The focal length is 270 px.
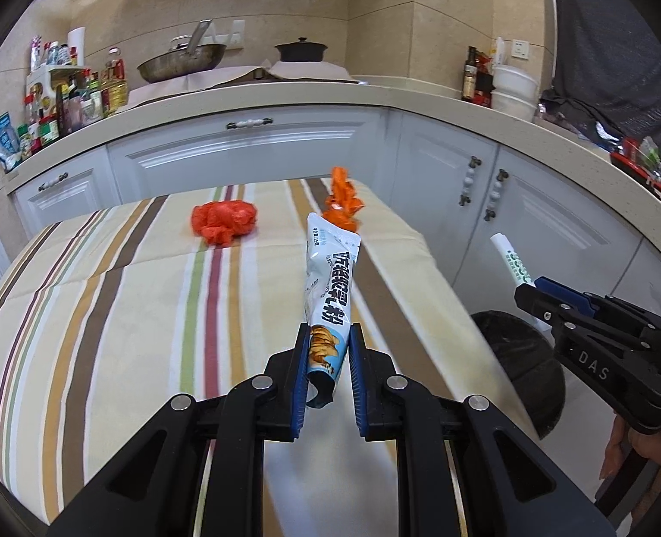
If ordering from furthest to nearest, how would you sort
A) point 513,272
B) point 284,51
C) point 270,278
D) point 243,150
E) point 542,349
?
point 284,51 > point 243,150 > point 542,349 > point 270,278 > point 513,272

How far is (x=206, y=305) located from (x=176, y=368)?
0.224ft

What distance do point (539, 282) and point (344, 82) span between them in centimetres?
72.0

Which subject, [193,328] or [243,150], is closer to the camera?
[193,328]

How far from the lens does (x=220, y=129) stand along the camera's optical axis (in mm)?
554

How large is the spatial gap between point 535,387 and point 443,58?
1.040 meters

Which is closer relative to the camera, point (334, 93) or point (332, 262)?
point (332, 262)

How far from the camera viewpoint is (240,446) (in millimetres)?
49

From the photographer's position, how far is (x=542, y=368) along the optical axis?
362 millimetres

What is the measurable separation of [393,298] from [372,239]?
96 mm

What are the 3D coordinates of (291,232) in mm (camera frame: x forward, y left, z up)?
(315, 46, 43)

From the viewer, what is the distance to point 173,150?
0.535m

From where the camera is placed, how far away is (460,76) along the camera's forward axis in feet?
2.430

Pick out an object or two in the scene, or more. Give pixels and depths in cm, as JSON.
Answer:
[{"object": "orange bag", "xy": [341, 204], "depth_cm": 28.9}, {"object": "striped tablecloth", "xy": [115, 299], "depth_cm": 21.2}, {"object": "pan", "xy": [180, 66], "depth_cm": 51.8}, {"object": "bin", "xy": [520, 363], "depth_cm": 40.5}, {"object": "black pot", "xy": [302, 51], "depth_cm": 68.3}, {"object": "crumpled red bag", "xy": [223, 219], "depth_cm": 28.1}]

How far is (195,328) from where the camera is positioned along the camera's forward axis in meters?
0.198

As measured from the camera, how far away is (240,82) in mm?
536

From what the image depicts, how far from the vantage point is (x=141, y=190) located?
21.80 inches

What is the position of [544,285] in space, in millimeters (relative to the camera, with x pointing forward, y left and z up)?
(152, -161, -13)
